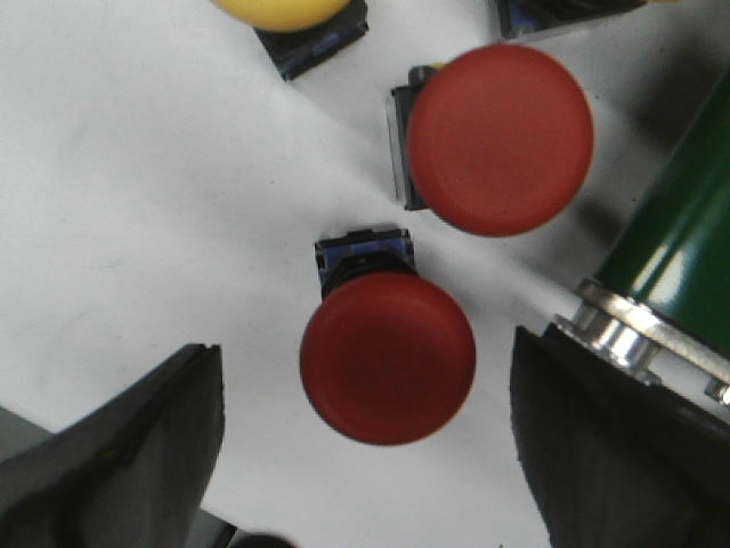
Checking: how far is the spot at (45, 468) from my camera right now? 6.8 cm
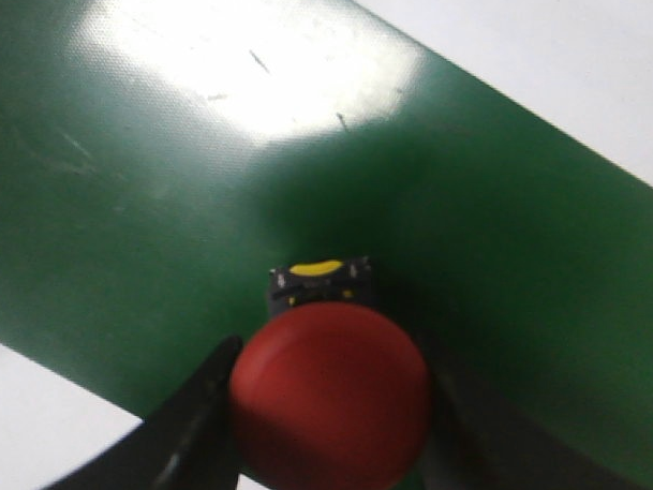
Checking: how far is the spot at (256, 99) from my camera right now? 15.9 cm
